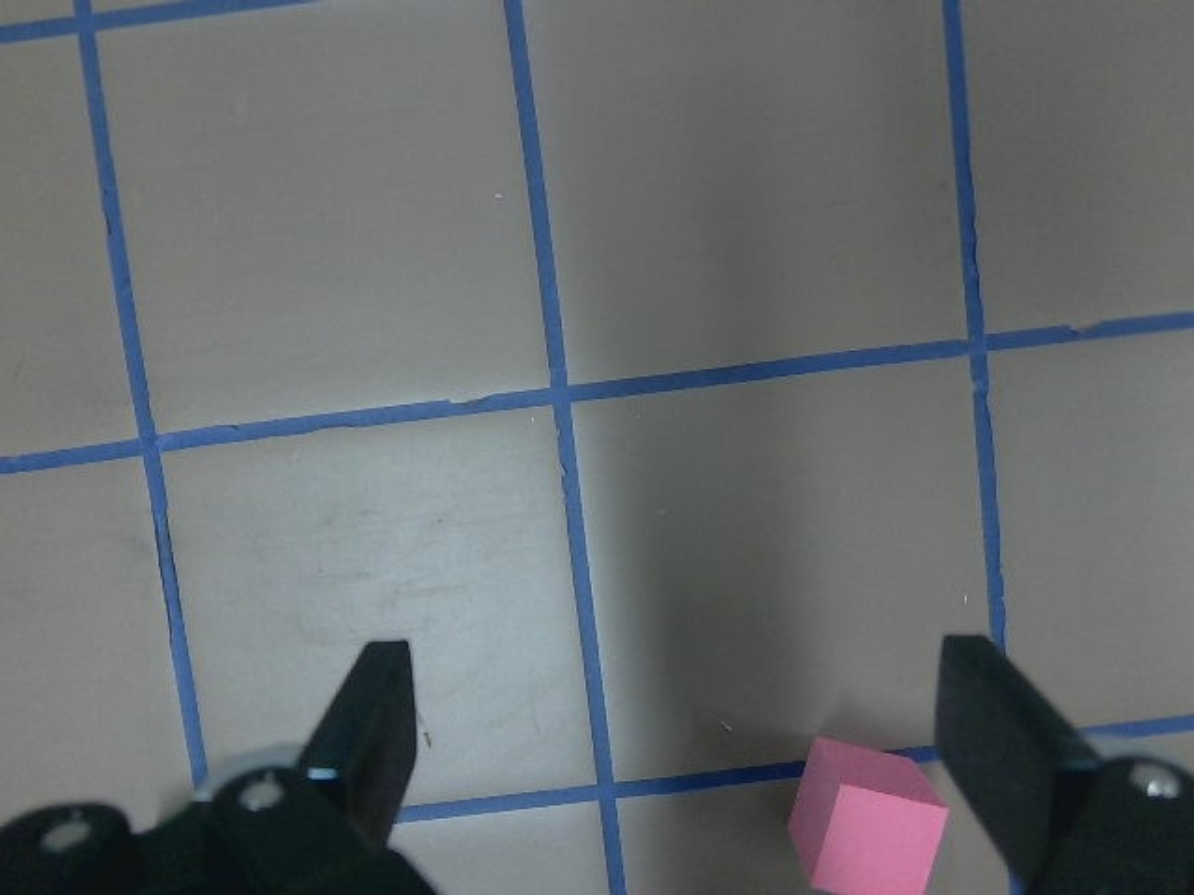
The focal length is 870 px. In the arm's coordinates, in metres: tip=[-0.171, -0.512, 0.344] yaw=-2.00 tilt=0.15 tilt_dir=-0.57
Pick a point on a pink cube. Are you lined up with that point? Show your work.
Pink cube: at (868, 812)
Spot straight below the gripper: (635, 475)
Offset right in the image: about 0.117 m
Offset up in the image: about -0.172 m
Image right, in the arm's axes = (cos(yaw), sin(yaw)) = (cos(-2.00), sin(-2.00)) = (-0.416, -0.909)
Image up, in the arm's axes = (-sin(yaw), cos(yaw)) = (0.909, -0.416)
Move = offset right * image right + offset up * image up = 0.117 * (-0.416, -0.909) + (-0.172) * (0.909, -0.416) = (-0.205, -0.035) m
New position = tip + move = (-0.171, -0.512) + (-0.205, -0.035) = (-0.376, -0.547) m
Length of the move = sqrt((-0.205)^2 + (-0.035)^2) = 0.208 m
Lined up (within 0.02 m)? 0.208 >= 0.02, so no
